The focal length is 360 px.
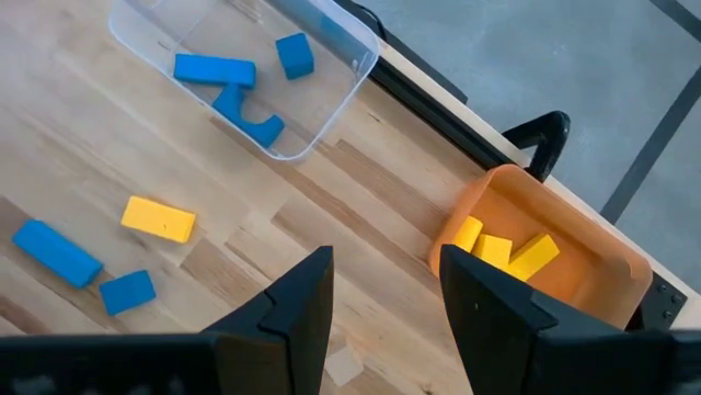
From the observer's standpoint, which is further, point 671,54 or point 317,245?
point 671,54

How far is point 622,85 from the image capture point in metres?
1.42

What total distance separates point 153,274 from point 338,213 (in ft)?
0.64

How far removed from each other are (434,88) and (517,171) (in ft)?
0.44

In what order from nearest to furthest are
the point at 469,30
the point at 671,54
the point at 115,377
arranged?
1. the point at 115,377
2. the point at 469,30
3. the point at 671,54

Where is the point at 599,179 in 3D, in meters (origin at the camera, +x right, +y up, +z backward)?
(0.942, 0.076, -1.374)

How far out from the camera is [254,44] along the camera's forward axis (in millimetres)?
376

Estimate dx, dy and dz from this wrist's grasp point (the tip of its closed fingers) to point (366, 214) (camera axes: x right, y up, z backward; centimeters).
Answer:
(-0.1, 0.2, -27.1)

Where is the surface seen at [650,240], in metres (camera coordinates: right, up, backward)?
(1.146, -0.163, -1.380)

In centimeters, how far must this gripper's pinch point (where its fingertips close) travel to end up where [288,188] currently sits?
27.7

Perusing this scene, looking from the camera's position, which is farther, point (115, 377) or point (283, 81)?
point (283, 81)

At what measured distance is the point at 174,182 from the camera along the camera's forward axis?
14.15 inches

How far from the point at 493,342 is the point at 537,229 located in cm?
36.7

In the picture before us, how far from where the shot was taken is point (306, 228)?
0.37 m

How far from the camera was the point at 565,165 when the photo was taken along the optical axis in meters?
1.36

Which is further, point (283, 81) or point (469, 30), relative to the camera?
point (469, 30)

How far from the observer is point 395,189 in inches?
15.16

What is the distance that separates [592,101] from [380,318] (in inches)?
57.37

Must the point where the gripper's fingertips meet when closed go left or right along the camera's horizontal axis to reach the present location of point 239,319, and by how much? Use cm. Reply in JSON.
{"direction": "left", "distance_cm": 3.2}

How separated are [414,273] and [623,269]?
0.691 ft

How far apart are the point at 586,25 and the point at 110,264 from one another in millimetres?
1755

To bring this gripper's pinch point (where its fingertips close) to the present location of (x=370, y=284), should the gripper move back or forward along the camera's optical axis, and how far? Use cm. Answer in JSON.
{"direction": "forward", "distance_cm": 26.7}

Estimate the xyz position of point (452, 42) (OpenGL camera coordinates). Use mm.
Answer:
(361, 592, -1341)

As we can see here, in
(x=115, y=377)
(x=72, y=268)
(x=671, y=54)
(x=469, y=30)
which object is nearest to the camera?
(x=115, y=377)

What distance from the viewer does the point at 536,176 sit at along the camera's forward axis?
36.9cm

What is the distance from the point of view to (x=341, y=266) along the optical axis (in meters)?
0.37

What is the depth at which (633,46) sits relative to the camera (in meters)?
1.44
